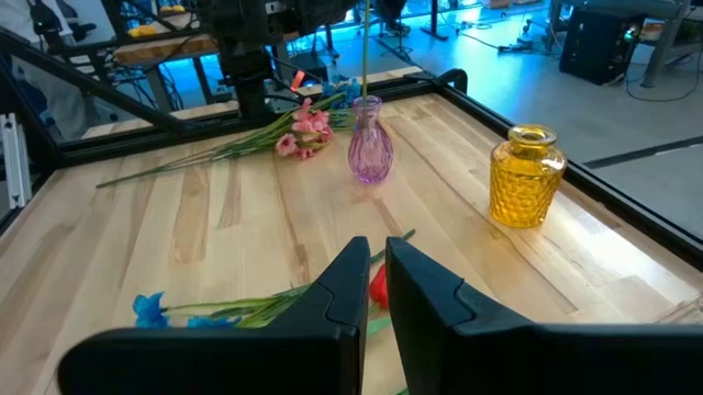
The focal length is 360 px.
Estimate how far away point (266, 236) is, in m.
0.42
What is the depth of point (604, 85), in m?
2.75
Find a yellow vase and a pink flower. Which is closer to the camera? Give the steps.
Yellow vase: pixel (528, 162), depth ≈ 35.1 cm
Pink flower: pixel (287, 147), depth ≈ 55.2 cm
Depths: 35.1 < 55.2
Closer to the camera: yellow vase
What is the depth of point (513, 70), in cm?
321.0
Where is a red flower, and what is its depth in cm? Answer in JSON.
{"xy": [377, 289], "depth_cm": 31.4}
